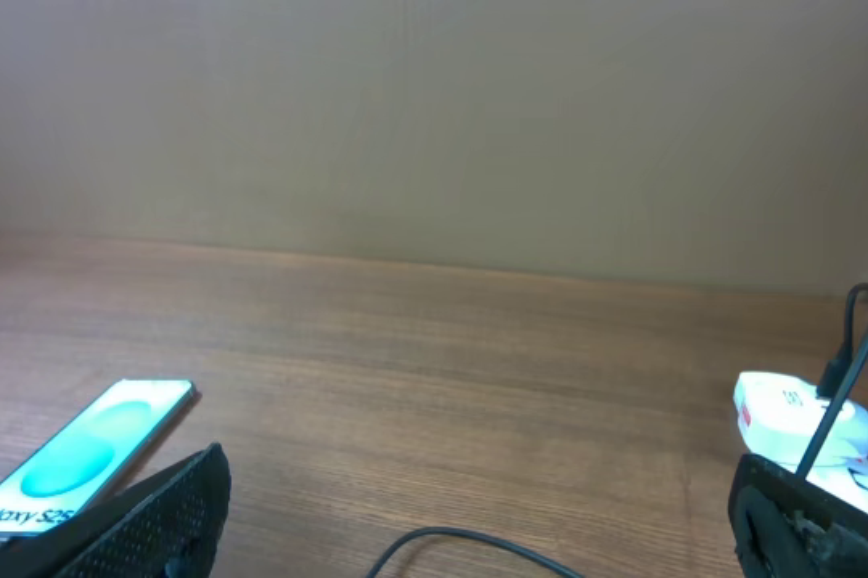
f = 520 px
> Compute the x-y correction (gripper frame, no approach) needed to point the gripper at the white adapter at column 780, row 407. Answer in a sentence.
You'd move 18.2 cm to the right and 12.7 cm down.
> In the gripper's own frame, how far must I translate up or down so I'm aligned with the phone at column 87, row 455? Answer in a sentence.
The gripper's vertical error to the phone at column 87, row 455, expressed in its own frame, is 17.2 cm down.
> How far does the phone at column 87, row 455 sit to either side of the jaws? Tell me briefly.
Approximately 26.1 cm to the left.
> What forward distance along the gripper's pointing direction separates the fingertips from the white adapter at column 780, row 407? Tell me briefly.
Approx. 18.7 cm.
